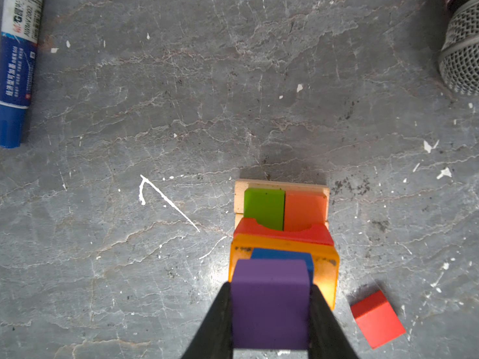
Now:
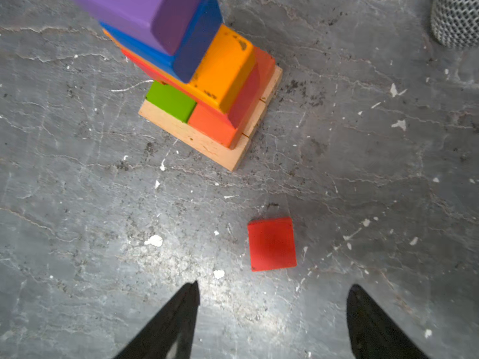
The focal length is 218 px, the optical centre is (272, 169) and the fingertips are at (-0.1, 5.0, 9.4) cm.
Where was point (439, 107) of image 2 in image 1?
[475, 141]
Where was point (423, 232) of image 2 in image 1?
out of view
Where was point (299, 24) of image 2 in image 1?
[320, 132]
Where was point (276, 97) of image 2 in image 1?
[328, 202]
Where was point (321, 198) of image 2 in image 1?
[400, 263]
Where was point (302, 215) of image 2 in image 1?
[389, 284]
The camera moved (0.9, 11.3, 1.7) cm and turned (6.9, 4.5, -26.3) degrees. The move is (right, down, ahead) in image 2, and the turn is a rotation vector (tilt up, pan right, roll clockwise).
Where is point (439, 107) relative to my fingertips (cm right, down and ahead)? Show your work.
In image 1: (475, 141)
Lens distortion: small
Corrected for the turn = (475, 141) rotated by (-6.9, -4.5, 26.3) degrees = (435, 252)
Parallax in y = 252 - 107 = 145 px
Pixels from centre = 252 - 169 = 83 px
Depth = (focal length · move down - pixels from centre · move ahead) / parallax = (218 · 11.3 - 83 · 1.7) / 145 = (2463.4 - 141.1) / 145 = 2322.3 / 145 = 16.0 cm
Right of the camera ≈ 12.4 cm
Down from the camera ≈ -4.3 cm
From the fingertips = (right, down, depth) - fingertips = (12.4, -4.3, 16.0) - (-0.1, 5.0, 9.4) = (12.5, -9.3, 6.6) cm
If I closed now, would that point be between the fingertips? no
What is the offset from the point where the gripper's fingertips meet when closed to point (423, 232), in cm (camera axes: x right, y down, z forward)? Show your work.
In image 1: out of view, so can't triangulate
Depth by eye ≈ 15.9 cm
Right of the camera ≈ 11.1 cm
Down from the camera ≈ 4.3 cm
From the fingertips = (right, down, depth) - fingertips = (11.1, 4.3, 15.9) - (-0.1, 5.0, 9.4) = (11.2, -0.7, 6.5) cm
If I closed now, would that point be between the fingertips? no
